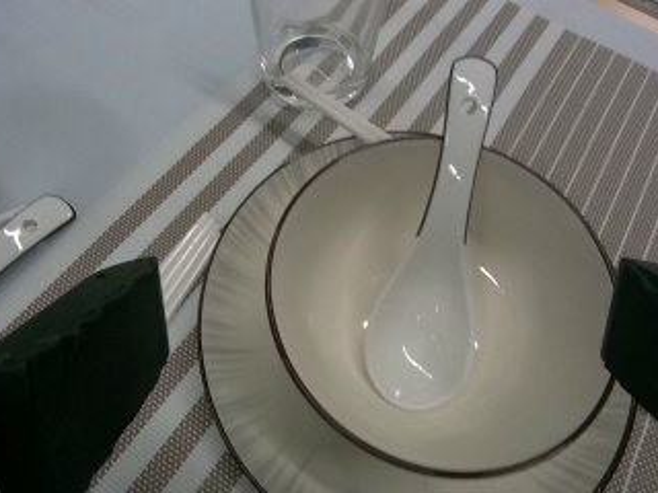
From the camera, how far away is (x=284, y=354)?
0.133m

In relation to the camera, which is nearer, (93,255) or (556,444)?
(556,444)

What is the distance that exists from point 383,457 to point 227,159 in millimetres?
176

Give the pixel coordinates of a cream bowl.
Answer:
[527,255]

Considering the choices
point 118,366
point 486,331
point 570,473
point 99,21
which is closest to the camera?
point 118,366

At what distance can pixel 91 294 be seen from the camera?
73 millimetres

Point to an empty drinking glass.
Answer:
(313,46)

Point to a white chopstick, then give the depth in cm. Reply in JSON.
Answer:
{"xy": [340, 107], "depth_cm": 22.0}

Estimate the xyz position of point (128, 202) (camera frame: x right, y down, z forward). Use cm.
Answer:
(-10.2, -2.3, 23.1)

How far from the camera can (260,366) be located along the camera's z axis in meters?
0.191

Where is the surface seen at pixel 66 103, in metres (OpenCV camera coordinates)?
(-0.148, -0.081, 0.256)

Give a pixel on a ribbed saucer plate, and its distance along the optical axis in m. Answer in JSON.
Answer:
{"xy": [239, 350], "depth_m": 0.188}

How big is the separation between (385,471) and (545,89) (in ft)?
0.801

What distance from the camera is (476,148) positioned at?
0.161 m

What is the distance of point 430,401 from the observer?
0.626 feet

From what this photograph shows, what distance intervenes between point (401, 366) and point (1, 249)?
18.8cm

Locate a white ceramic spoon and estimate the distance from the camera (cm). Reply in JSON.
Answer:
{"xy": [432, 309], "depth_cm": 18.7}

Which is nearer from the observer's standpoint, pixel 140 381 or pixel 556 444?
pixel 140 381

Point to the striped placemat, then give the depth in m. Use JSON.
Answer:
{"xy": [630, 134], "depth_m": 0.267}

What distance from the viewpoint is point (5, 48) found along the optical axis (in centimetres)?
27.2

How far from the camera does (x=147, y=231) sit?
0.225 metres

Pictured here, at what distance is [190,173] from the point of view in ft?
0.788

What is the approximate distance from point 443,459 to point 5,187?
0.241 meters
